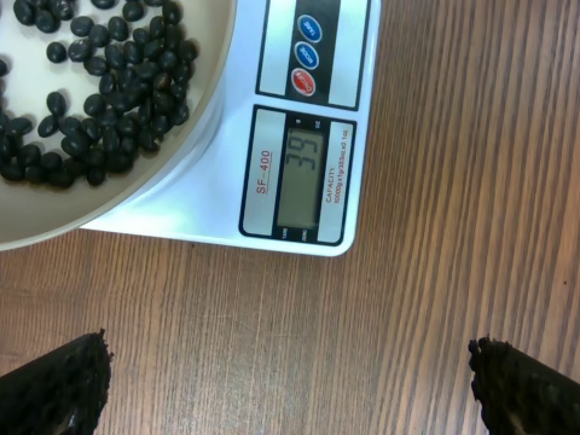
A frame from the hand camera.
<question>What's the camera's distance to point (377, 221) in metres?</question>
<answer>0.224 m</answer>
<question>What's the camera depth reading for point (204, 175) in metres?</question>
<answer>0.199 m</answer>
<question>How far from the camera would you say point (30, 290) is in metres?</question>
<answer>0.220 m</answer>
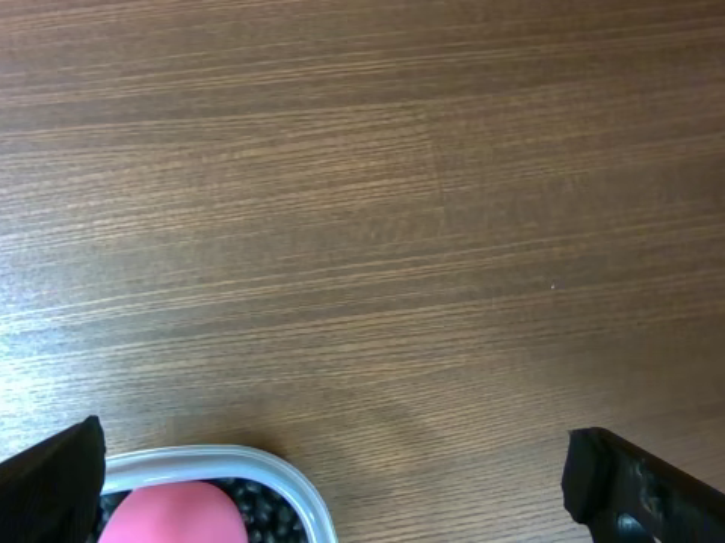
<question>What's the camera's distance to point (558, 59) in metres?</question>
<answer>0.292 m</answer>
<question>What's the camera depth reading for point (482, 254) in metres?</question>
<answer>0.281 m</answer>
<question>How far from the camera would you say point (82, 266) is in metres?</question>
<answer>0.266 m</answer>
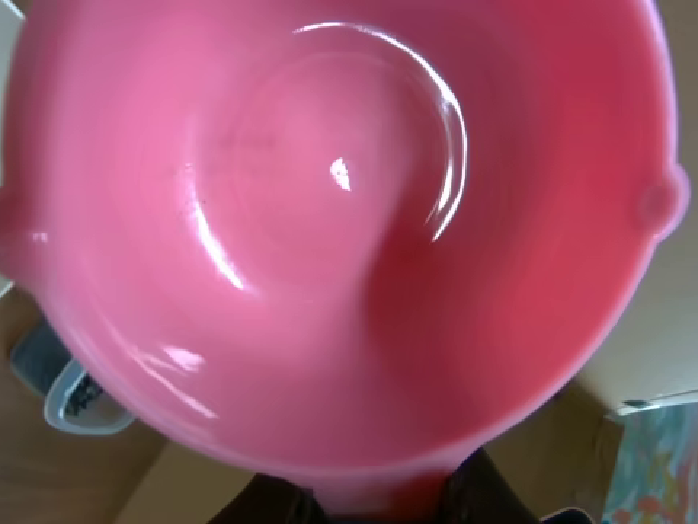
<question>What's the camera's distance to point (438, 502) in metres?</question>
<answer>0.073 m</answer>
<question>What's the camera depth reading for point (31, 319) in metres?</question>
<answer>0.421 m</answer>
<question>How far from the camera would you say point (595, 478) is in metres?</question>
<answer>0.901 m</answer>
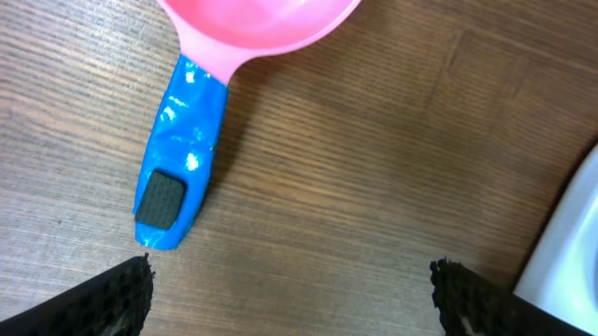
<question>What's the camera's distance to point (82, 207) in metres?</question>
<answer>0.129 m</answer>
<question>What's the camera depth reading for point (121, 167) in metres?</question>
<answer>0.127 m</answer>
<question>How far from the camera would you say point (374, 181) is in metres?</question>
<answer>0.142 m</answer>
